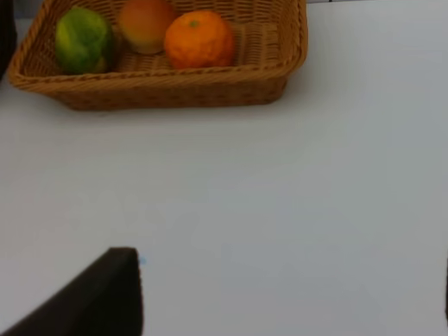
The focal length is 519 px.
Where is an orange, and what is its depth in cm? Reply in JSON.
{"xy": [200, 40], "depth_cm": 53.5}
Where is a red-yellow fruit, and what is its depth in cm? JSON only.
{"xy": [144, 22], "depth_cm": 58.9}
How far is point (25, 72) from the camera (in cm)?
52.5
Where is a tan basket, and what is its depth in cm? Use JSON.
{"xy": [172, 91], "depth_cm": 52.3}
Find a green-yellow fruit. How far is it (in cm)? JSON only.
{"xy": [84, 40], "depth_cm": 54.0}
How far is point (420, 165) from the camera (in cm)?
47.9
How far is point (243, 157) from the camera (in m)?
0.50
